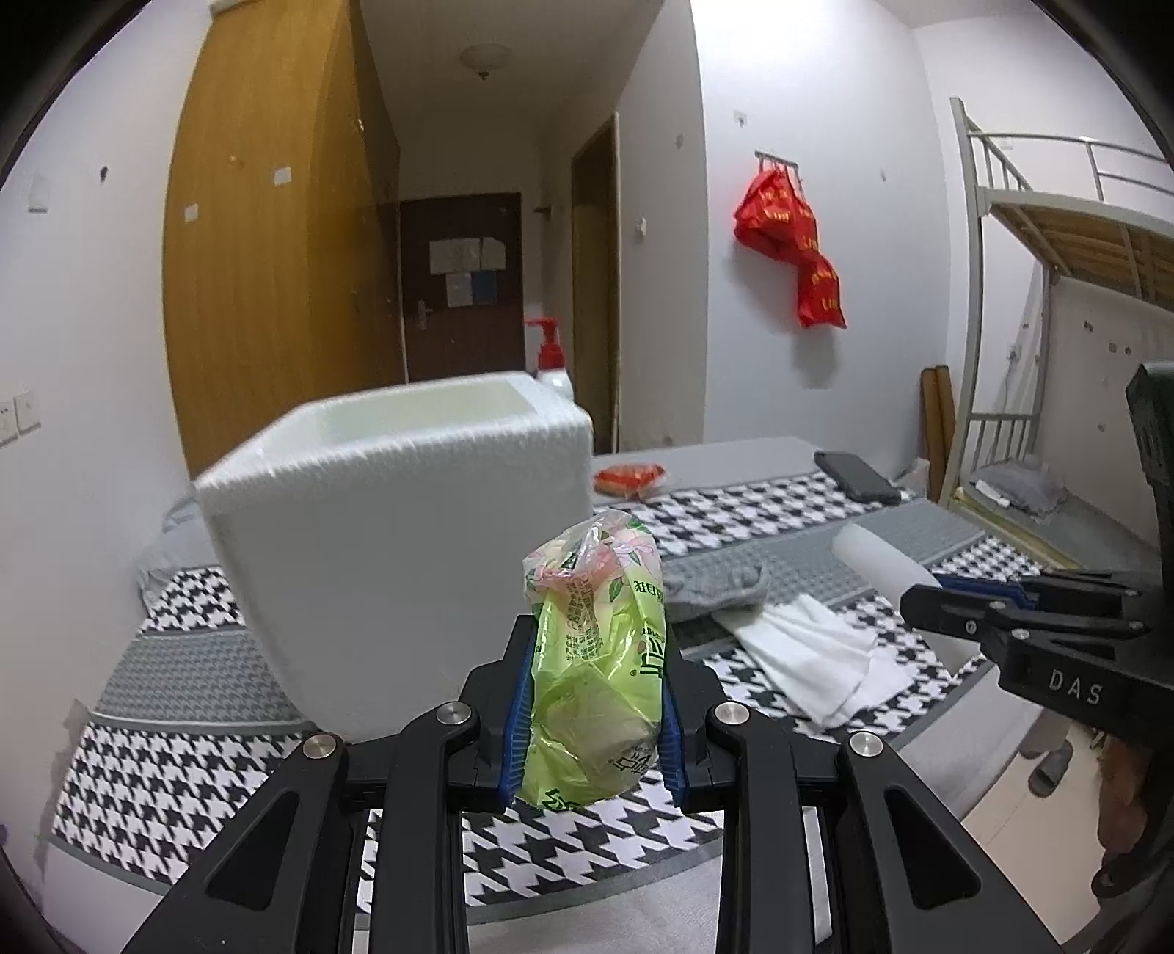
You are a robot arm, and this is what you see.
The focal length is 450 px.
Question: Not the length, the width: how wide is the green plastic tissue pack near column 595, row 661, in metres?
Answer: Around 0.029 m.

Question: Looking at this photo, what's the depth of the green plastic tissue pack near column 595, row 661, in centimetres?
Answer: Around 9.4 cm.

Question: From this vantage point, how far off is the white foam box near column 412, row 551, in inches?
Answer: Around 6.7 in.

